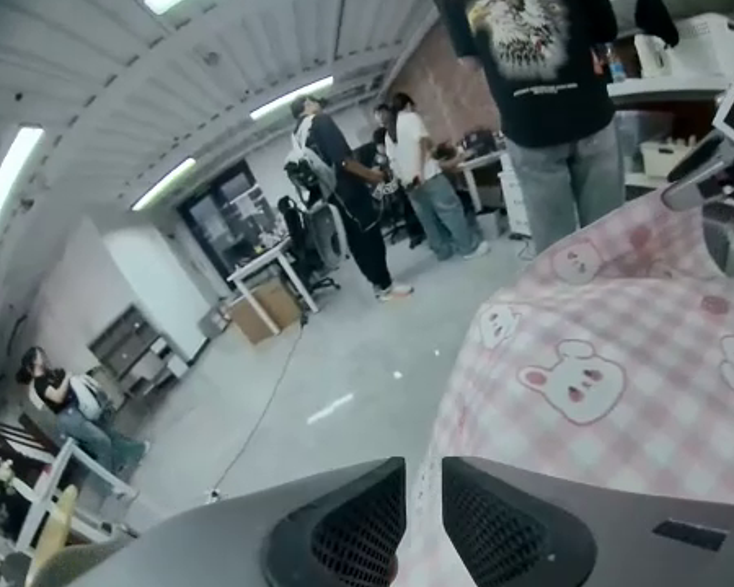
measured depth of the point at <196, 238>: 4951 millimetres
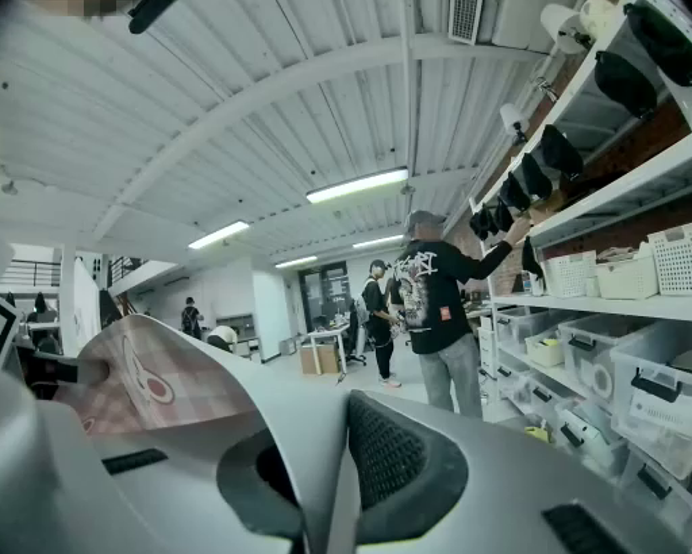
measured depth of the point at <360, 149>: 2142 millimetres
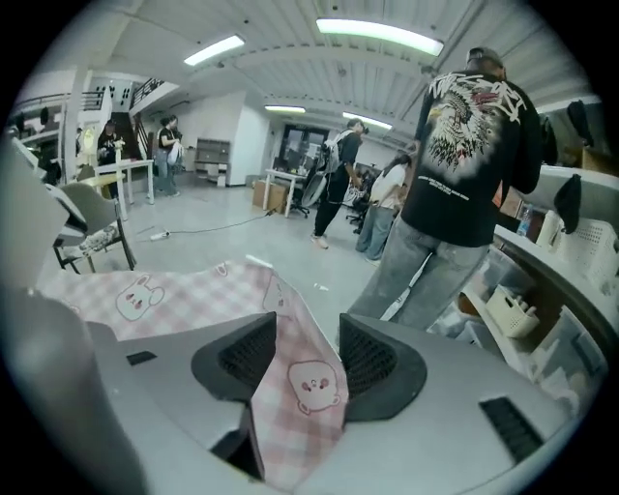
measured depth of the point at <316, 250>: 1803 millimetres
